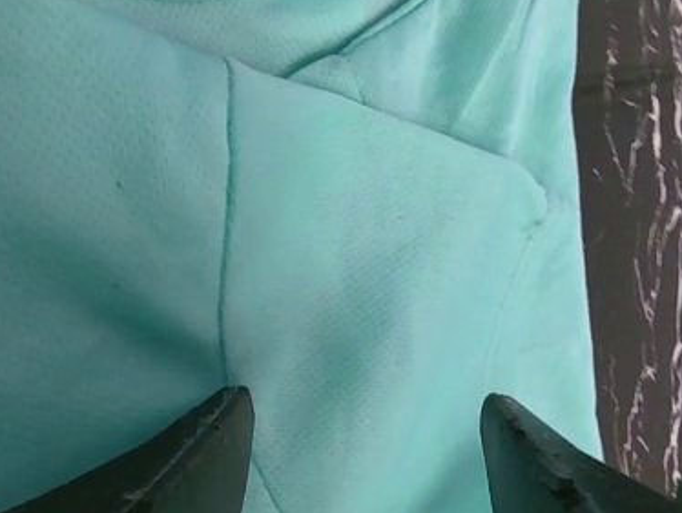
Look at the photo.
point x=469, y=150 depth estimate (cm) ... 20.5
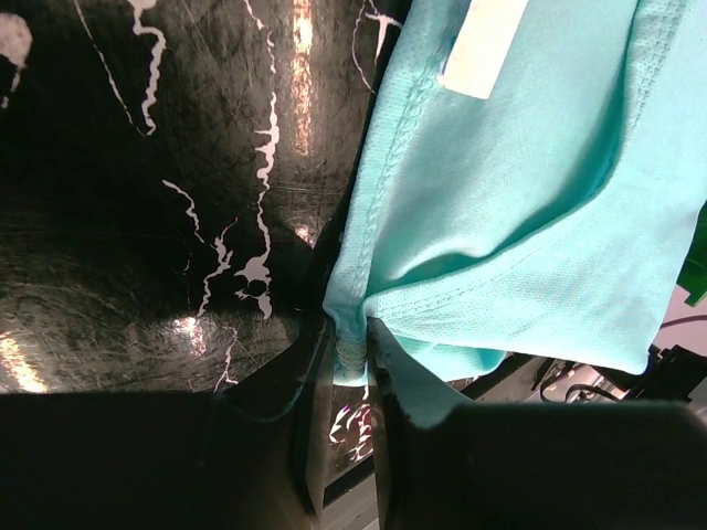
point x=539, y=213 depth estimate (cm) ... 15.7
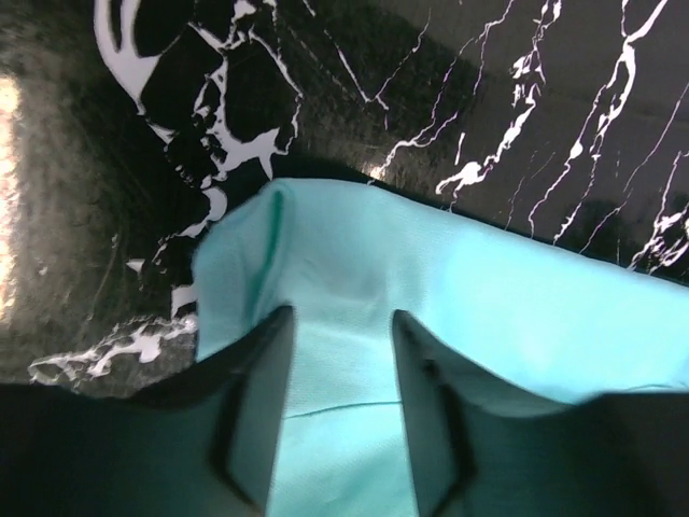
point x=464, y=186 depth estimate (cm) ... 16.0
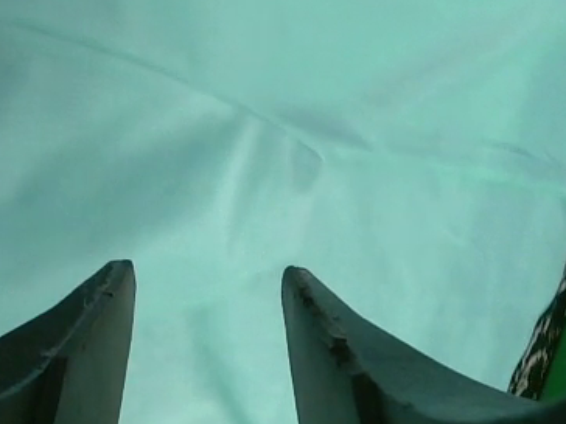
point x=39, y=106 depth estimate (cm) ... 18.1
